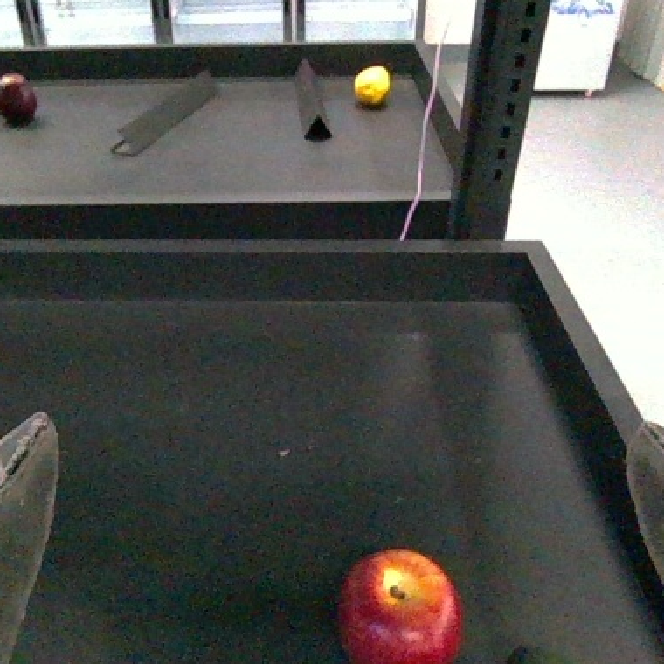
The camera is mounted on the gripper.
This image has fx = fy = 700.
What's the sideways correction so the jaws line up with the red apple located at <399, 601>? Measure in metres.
I'd say 0.06 m to the right.
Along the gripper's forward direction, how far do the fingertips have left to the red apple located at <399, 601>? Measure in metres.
Around 0.21 m forward.
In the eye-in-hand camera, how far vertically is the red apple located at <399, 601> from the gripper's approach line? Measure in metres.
A correction of 0.33 m down.
